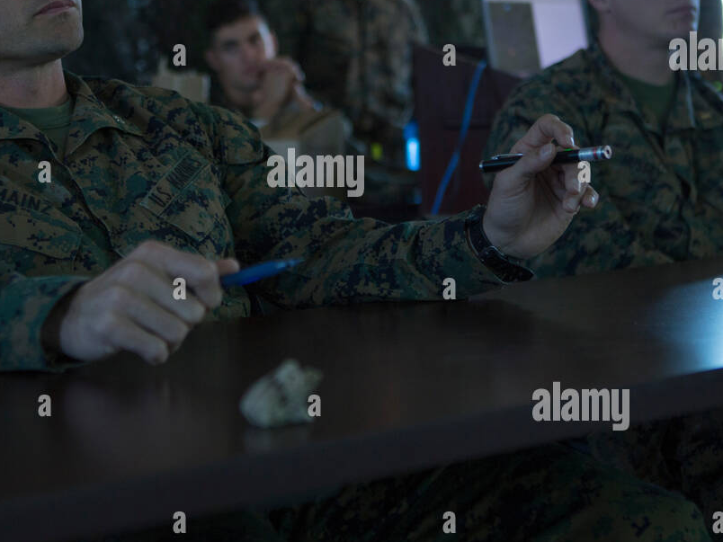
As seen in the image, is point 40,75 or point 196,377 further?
point 40,75

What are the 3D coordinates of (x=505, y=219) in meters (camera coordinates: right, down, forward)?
(0.17, -0.06, 1.38)

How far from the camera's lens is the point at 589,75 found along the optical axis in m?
2.27

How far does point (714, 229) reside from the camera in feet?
7.23

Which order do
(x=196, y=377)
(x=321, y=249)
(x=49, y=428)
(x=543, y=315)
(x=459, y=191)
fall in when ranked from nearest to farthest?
(x=49, y=428) → (x=196, y=377) → (x=543, y=315) → (x=321, y=249) → (x=459, y=191)

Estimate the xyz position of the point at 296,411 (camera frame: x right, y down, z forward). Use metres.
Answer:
(-0.05, 0.10, 0.84)

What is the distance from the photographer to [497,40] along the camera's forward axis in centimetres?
309

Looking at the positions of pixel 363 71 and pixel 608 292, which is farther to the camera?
pixel 363 71

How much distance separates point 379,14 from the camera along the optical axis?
185 inches

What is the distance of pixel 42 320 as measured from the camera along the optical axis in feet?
3.36

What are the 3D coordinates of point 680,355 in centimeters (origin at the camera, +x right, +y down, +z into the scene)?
(27, 7, 104)

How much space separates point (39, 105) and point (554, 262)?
3.15 feet

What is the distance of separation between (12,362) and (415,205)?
2200mm

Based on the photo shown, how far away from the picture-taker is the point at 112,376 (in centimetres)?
103

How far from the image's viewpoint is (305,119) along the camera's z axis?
11.1ft

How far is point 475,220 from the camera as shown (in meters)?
1.42

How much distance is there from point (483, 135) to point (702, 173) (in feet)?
2.98

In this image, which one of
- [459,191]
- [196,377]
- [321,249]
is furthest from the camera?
[459,191]

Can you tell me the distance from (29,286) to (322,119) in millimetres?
2241

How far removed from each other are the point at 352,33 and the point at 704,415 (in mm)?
3190

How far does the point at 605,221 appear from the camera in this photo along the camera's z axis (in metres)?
2.08

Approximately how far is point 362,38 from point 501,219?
135 inches
